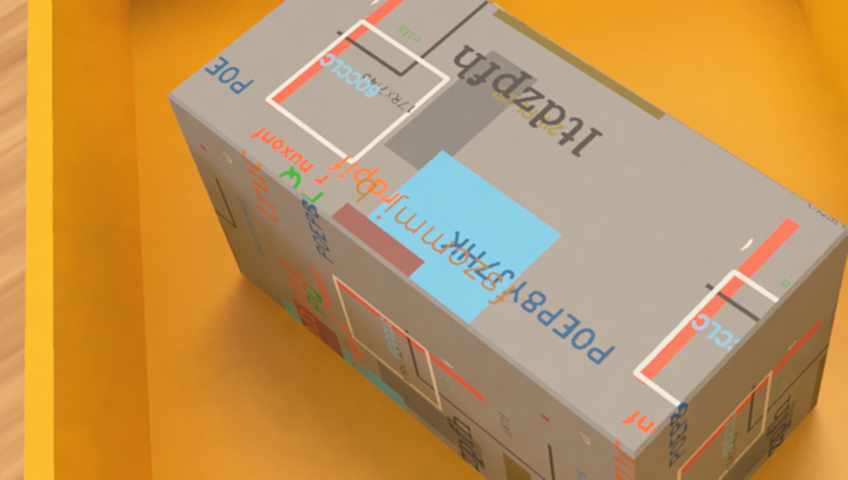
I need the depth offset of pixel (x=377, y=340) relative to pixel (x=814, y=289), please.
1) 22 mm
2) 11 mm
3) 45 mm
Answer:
3) 45 mm
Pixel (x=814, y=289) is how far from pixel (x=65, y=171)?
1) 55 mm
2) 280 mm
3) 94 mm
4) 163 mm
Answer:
4) 163 mm
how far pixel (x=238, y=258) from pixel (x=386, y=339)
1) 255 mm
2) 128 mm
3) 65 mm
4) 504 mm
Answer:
3) 65 mm
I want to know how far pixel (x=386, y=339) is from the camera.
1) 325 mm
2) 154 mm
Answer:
1) 325 mm
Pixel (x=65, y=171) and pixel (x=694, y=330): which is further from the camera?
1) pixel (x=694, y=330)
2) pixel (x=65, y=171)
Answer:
2) pixel (x=65, y=171)
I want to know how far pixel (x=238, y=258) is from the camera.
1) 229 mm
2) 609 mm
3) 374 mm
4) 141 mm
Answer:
3) 374 mm
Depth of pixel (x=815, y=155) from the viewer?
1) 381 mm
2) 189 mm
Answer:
1) 381 mm
